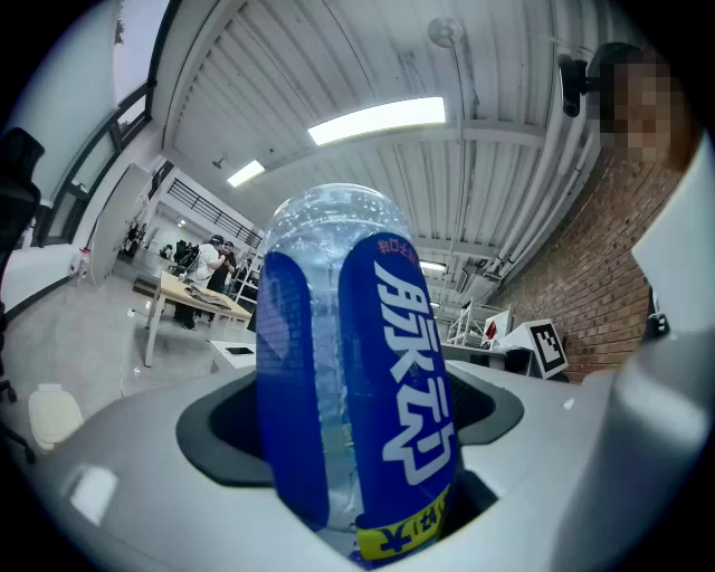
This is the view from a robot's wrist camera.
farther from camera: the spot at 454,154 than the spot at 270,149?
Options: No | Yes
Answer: No
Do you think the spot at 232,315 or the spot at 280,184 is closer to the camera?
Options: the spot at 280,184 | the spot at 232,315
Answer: the spot at 232,315
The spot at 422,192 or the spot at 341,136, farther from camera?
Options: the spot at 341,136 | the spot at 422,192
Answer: the spot at 422,192
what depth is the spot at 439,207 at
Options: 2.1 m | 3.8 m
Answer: 2.1 m
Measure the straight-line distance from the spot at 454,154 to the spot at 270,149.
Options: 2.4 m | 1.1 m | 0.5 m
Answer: 2.4 m
